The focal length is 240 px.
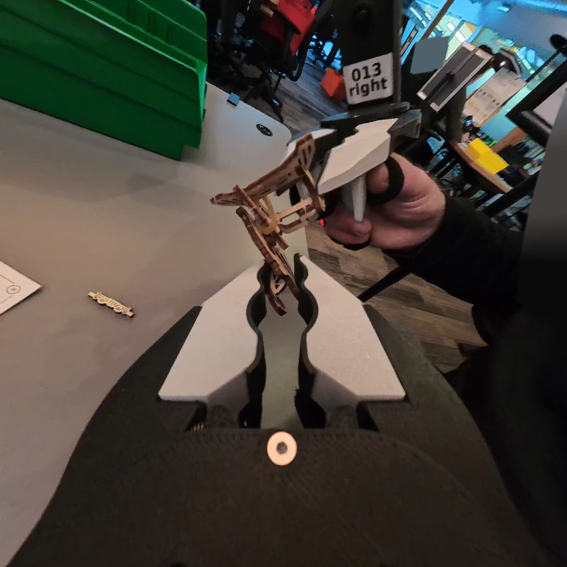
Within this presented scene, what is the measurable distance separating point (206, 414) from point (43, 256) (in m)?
0.197

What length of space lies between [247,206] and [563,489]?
240 mm

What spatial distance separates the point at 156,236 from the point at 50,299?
93mm

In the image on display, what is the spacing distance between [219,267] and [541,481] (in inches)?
10.85

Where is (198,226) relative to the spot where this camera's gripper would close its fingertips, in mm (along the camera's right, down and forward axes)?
(-92, -46, 104)

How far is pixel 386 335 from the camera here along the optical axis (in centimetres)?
8.1

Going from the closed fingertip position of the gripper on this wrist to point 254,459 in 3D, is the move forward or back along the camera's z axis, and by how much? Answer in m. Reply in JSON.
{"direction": "back", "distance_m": 0.104}

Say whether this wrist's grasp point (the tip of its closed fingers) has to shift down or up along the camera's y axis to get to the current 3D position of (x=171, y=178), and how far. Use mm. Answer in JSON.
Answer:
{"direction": "up", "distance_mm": 106}

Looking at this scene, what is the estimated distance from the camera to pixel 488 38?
4.488 metres

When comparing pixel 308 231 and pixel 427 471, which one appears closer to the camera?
pixel 427 471

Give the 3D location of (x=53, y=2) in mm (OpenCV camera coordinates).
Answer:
(-168, -205, 174)

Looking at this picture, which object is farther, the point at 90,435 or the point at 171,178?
the point at 171,178

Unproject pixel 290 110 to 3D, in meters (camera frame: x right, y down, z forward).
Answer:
(0.084, -2.002, 2.749)

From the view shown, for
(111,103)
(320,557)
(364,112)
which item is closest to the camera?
(320,557)

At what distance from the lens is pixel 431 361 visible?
1.461 meters

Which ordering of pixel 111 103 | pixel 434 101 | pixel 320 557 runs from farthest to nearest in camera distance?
pixel 434 101
pixel 111 103
pixel 320 557

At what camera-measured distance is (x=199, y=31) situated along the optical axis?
337 mm

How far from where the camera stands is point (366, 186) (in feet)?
0.583

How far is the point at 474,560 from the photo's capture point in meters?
0.036

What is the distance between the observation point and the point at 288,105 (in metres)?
2.793

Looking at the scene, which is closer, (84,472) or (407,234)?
(84,472)

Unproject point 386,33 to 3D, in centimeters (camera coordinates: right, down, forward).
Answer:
(7.6, -18.3, 17.5)

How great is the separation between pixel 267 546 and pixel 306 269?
9.4cm

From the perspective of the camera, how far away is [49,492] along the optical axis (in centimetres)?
11.9

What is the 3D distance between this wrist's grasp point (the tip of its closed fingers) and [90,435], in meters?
0.118

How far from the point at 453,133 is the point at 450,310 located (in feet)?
4.804

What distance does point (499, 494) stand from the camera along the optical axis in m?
0.046
